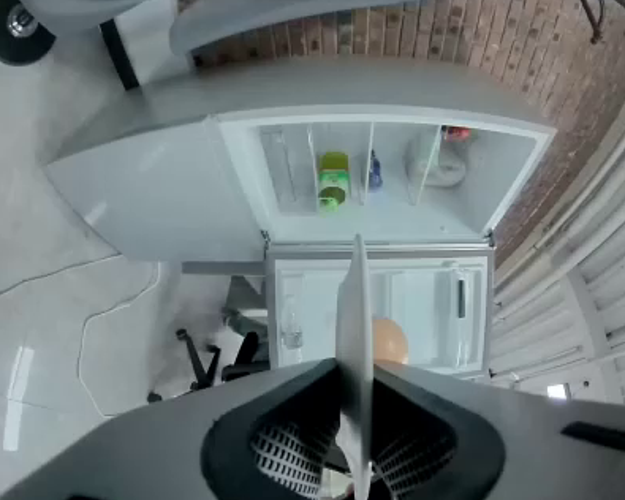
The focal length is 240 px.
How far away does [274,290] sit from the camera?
0.744 metres

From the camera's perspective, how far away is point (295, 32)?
68.6 cm

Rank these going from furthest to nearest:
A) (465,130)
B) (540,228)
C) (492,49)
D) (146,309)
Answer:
(540,228) > (146,309) > (492,49) > (465,130)

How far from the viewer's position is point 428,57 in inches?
27.30

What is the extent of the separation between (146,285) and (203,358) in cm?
69.9

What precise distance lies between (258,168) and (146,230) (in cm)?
42.9

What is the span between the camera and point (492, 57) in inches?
24.44

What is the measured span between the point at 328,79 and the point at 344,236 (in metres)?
0.477

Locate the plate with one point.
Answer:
(353, 329)

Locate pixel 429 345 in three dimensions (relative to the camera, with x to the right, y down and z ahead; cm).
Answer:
(38.4, 32.7, 71.0)

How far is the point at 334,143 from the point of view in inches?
36.95

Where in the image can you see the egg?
(390,342)

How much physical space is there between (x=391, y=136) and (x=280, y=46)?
0.558 m

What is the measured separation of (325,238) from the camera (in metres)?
0.805

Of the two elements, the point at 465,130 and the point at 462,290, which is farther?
the point at 462,290

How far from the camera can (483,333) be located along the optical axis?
67.4 centimetres

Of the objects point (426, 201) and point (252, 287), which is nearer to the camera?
point (426, 201)

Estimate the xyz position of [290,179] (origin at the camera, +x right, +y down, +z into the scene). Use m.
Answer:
(-0.072, -0.221, 0.736)

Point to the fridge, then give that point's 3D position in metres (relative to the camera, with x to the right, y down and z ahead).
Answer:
(383,181), at (0.283, -0.280, 0.911)

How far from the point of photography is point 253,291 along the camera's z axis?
6.033 ft
